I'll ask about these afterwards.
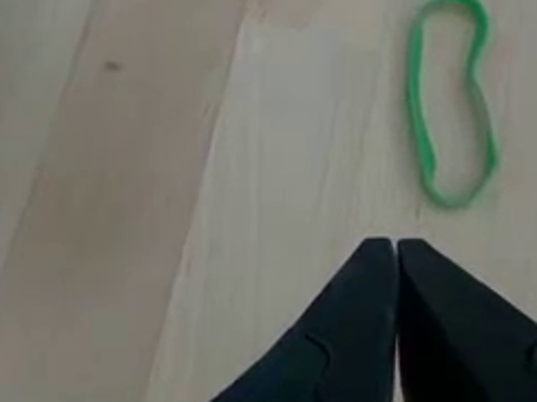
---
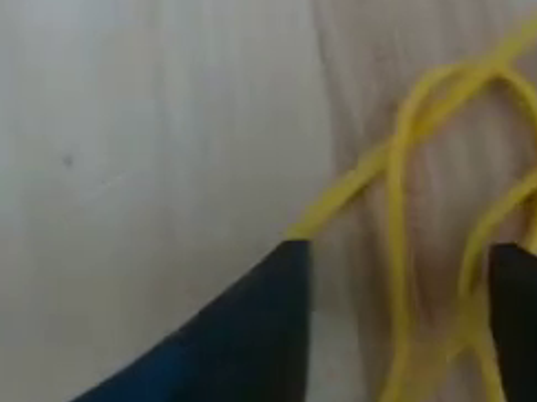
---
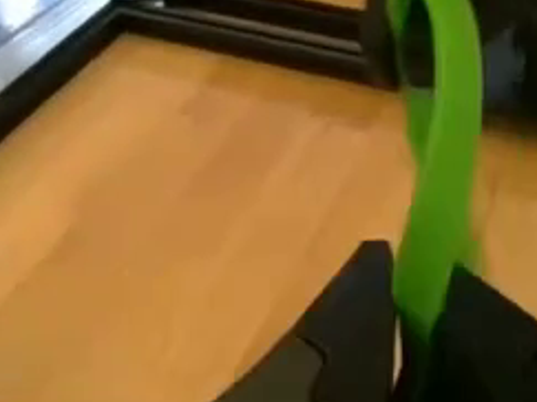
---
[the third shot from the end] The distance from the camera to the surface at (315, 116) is 22.9 cm.
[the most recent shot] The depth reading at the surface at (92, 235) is 45.2 cm.
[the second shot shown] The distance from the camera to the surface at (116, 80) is 10.5 cm.
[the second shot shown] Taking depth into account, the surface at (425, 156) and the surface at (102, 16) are 5.2 cm apart.
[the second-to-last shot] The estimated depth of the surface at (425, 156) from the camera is 10.5 cm.
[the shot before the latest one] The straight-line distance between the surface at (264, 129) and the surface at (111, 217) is 2.6 cm.
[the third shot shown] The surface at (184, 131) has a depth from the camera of 51.8 cm.
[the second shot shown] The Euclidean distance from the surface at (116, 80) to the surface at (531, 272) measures 6.4 cm.
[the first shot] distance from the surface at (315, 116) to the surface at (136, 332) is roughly 8.6 cm
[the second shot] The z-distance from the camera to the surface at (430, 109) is 10.4 cm.
